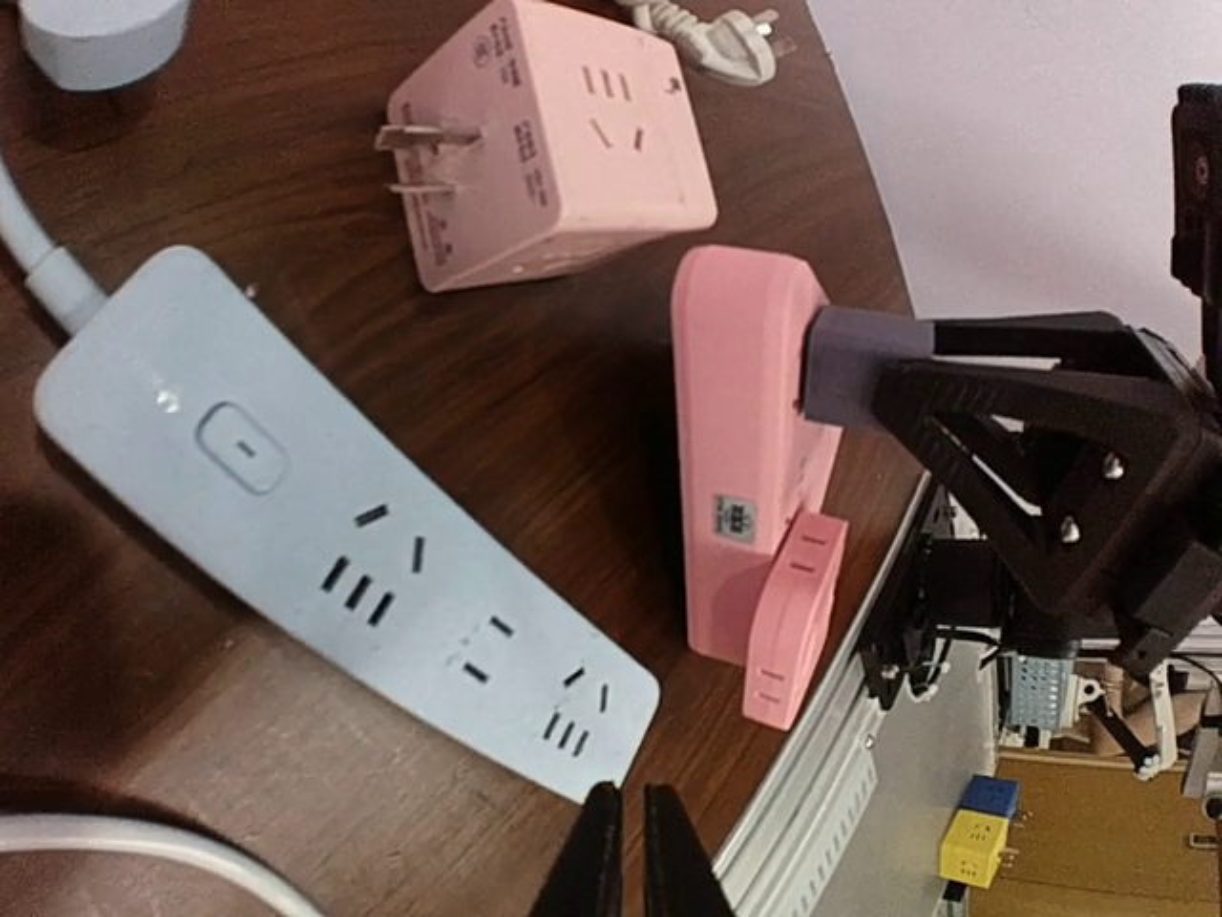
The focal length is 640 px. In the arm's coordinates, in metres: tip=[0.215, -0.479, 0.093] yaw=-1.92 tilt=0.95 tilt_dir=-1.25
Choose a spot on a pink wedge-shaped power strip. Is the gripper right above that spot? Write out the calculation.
Pink wedge-shaped power strip: pixel (760, 553)
Where the gripper would land: (444, 732)
Offset right in the picture ≈ 0.093 m
Offset up in the picture ≈ 0.040 m
Picture right, in the arm's axes = (cos(yaw), sin(yaw)) = (cos(-1.92), sin(-1.92)) = (-0.342, -0.940)
Picture up, in the arm's axes = (-sin(yaw), cos(yaw)) = (0.940, -0.342)
Move = offset right × picture right + offset up × picture up = 0.093 × (-0.342, -0.940) + 0.040 × (0.940, -0.342) = (0.006, -0.101) m
Target = tip + move = (0.215, -0.479) + (0.006, -0.101) = (0.221, -0.580) m
Length of the move = √(0.006² + (-0.101)²) = 0.101 m
Lined up (within 0.02 m)? 0.101 ≥ 0.02, so no
